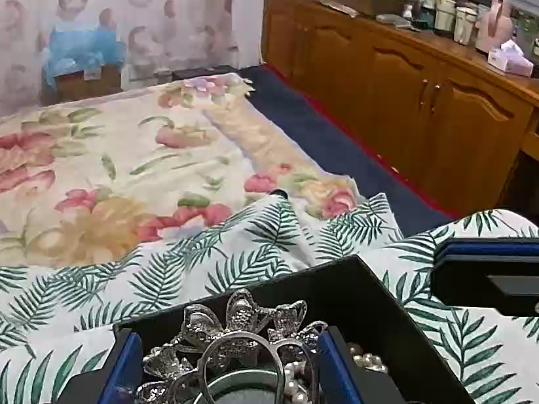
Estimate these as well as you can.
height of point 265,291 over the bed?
It's 5.2cm up.

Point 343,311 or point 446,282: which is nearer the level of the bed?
It's point 343,311.

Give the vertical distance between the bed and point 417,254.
Its height is 0.0cm.

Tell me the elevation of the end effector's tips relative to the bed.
The tips are 8.3cm up.

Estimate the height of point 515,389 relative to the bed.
It's 0.0cm up.

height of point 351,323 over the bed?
It's 2.3cm up.

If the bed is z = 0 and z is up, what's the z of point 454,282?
It's 11.3cm up.

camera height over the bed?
It's 19.7cm up.

